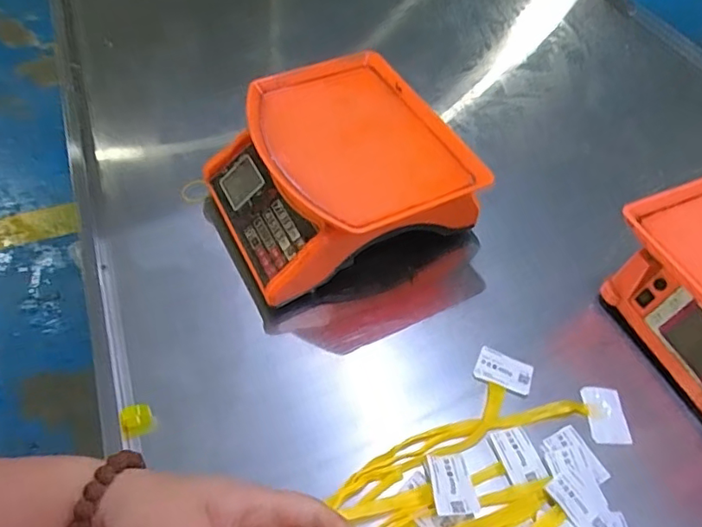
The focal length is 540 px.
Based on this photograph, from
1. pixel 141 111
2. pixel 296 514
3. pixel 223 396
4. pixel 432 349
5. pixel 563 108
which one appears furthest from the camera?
pixel 141 111

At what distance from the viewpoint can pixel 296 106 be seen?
69.0cm

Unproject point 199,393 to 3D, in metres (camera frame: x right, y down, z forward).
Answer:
(-0.164, 0.140, 0.582)

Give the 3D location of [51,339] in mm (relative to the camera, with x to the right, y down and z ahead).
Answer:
(-883, 224, 1591)

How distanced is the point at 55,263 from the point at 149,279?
125.6cm

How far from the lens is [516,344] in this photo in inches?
25.16

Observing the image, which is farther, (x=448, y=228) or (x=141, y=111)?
(x=141, y=111)

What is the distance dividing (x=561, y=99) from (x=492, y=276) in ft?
1.30

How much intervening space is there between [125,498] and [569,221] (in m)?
0.67

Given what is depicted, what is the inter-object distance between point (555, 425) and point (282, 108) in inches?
19.25

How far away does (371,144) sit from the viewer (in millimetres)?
666

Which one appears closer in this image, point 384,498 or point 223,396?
point 384,498

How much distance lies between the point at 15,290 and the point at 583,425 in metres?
1.73

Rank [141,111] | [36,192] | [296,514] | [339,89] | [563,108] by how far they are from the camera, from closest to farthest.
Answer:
[296,514] < [339,89] < [563,108] < [141,111] < [36,192]

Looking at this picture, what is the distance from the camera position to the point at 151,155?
44.07 inches

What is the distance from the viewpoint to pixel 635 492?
533 mm

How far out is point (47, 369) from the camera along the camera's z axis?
1.58 metres

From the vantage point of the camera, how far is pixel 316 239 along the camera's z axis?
0.59m

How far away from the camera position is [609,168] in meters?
0.84

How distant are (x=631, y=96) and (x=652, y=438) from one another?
63.1 cm

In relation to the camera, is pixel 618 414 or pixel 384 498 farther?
pixel 618 414

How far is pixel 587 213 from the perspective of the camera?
0.78m

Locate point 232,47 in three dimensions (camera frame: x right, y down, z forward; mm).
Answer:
(-226, -411, 1035)
